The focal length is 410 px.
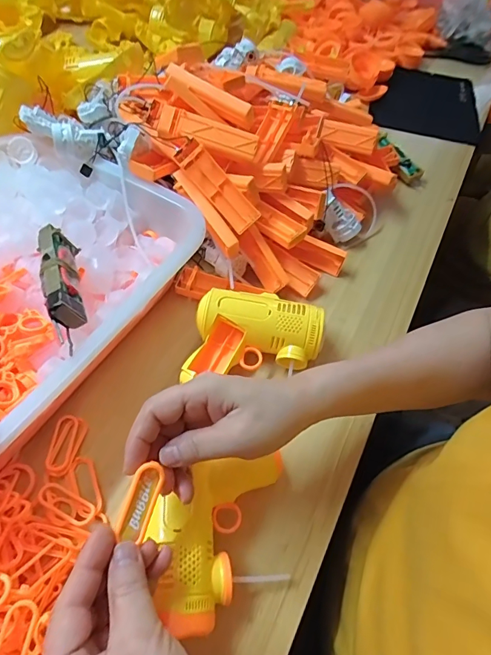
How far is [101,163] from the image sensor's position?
0.474 m

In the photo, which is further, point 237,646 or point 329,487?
point 329,487

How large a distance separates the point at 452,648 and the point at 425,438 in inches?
12.12

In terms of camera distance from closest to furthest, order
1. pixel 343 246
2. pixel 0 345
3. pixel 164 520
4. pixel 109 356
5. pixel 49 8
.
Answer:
1. pixel 164 520
2. pixel 0 345
3. pixel 109 356
4. pixel 343 246
5. pixel 49 8

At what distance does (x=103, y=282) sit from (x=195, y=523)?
23.9 centimetres

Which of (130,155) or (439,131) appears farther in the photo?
(439,131)

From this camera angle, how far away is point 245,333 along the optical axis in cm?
41.0

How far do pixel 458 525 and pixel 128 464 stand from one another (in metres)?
0.210

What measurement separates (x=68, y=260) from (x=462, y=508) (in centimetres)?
36.3

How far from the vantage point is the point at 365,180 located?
551 millimetres

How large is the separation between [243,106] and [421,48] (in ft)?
2.181

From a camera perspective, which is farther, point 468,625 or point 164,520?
point 164,520

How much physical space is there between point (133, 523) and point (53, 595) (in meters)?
0.121

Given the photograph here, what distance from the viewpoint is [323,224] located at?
52.1 centimetres

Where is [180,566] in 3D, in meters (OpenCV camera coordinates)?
(-0.045, 0.166, 0.284)

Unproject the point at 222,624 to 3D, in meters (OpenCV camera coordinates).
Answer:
(-0.018, 0.226, 0.312)

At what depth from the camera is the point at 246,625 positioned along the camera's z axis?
0.314 meters

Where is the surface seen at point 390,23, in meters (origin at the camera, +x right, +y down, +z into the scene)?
(0.323, -0.676, 0.907)

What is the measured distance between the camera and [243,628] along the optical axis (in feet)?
1.025

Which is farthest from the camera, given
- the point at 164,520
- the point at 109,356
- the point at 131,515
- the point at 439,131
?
the point at 439,131

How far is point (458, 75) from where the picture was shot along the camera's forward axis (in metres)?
0.878

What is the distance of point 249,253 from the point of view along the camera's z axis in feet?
1.589

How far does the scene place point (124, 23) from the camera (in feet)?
2.581
